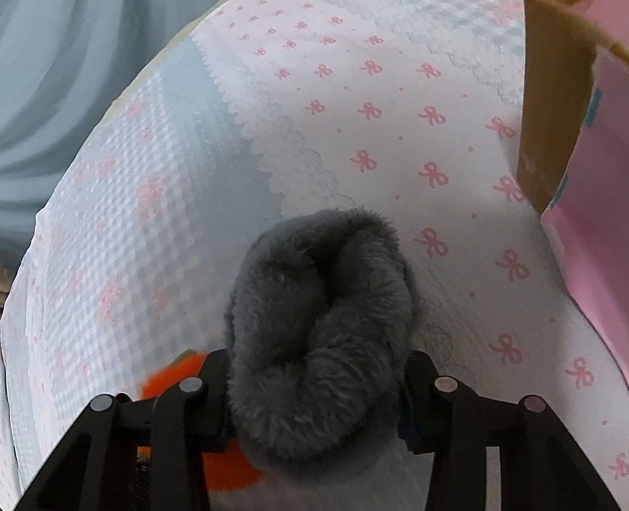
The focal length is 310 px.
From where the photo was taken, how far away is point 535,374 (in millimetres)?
103

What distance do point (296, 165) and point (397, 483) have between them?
191mm

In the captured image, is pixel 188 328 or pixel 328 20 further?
pixel 328 20

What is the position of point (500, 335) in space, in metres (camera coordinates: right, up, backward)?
(0.080, -0.035, -0.115)

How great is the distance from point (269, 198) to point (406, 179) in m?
0.09

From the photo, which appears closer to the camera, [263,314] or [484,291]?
[263,314]

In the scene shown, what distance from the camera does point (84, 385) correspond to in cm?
25.4

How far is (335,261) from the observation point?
0.312 ft

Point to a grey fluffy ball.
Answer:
[320,357]

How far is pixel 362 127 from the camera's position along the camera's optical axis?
17.8 cm

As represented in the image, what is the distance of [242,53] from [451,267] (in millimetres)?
293

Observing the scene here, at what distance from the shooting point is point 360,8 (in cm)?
21.5

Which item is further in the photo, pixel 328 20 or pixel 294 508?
pixel 328 20

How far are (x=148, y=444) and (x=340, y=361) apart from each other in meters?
0.06

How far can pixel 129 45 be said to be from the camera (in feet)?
1.78

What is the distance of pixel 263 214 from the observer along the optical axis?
0.20 meters

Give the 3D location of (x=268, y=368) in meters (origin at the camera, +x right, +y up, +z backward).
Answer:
(-0.012, -0.029, -0.077)

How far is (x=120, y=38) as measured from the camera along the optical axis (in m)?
0.51
